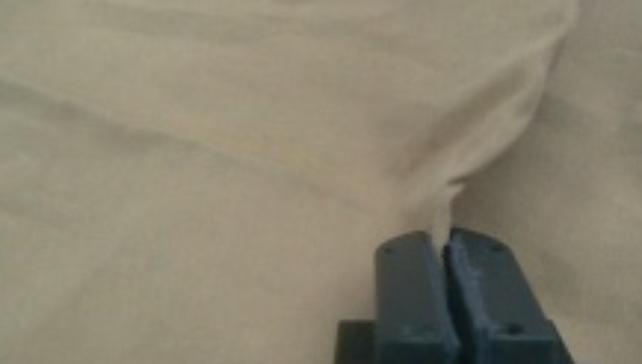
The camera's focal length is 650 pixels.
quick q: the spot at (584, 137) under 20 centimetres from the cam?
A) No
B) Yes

B)

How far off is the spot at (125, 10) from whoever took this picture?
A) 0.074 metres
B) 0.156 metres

B)

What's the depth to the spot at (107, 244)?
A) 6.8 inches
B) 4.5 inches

B)

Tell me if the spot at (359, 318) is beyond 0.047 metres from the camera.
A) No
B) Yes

B)

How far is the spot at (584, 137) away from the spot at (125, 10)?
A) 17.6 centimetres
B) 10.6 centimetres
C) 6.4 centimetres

B)

